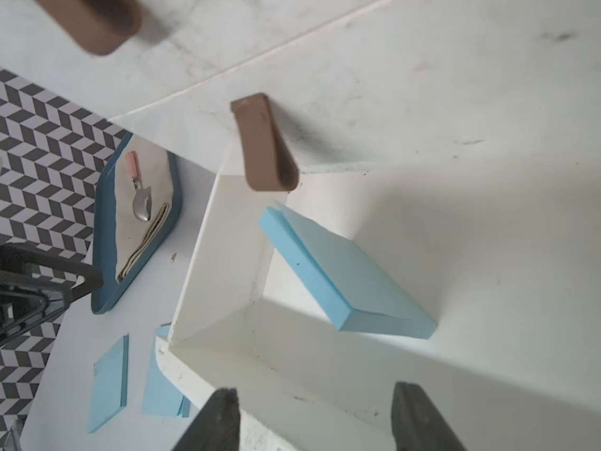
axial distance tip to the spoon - 0.369 metres
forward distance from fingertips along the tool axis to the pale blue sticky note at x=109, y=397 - 0.199 metres
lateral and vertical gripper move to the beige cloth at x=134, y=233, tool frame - Left: 0.213 metres / down: 0.164 metres
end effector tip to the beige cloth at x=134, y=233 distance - 0.430 metres
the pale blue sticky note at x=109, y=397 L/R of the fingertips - Left
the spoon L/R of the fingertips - Left
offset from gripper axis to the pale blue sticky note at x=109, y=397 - Left: 0.209 metres / down: 0.281 metres
